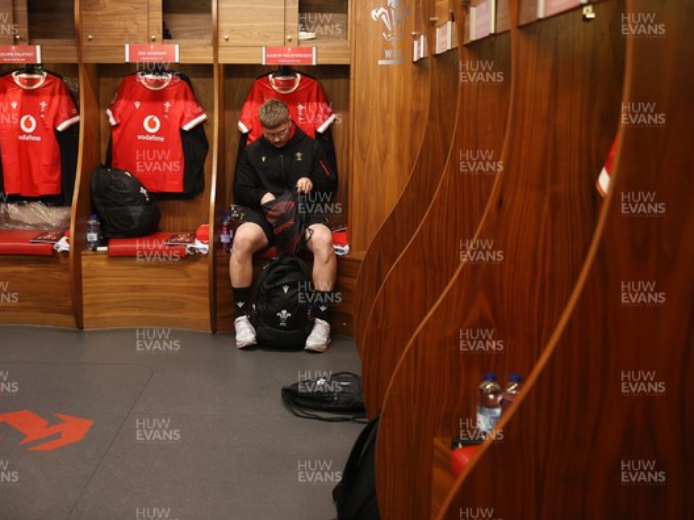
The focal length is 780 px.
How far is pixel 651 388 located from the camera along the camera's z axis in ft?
4.23

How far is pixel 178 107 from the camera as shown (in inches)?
188

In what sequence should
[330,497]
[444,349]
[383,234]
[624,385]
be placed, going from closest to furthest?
[624,385], [444,349], [330,497], [383,234]

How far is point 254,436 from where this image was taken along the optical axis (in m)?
2.99

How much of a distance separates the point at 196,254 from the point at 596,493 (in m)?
3.37

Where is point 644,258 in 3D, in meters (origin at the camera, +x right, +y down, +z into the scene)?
(0.47, 0.00, 1.25)

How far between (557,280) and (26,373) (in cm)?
285

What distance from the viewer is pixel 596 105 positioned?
1649 millimetres

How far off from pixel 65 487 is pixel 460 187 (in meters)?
1.59

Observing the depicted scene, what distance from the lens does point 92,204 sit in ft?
15.0

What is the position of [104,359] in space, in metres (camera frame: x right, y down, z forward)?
(-1.23, 0.50, 3.93)

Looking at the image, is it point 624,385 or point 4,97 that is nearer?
point 624,385

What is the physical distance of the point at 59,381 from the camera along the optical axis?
3579 mm

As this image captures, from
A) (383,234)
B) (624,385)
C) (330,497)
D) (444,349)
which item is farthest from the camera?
(383,234)

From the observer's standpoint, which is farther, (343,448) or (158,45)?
(158,45)

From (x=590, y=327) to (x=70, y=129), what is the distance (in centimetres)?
416

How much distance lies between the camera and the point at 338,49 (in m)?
4.45

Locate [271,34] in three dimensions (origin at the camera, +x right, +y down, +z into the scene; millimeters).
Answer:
(-431, -1285, 4453)

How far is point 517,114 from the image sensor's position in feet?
5.54

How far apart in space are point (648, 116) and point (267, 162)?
11.0ft

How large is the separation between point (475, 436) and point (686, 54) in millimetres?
1012

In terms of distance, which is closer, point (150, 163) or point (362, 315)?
point (362, 315)

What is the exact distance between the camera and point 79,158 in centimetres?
446
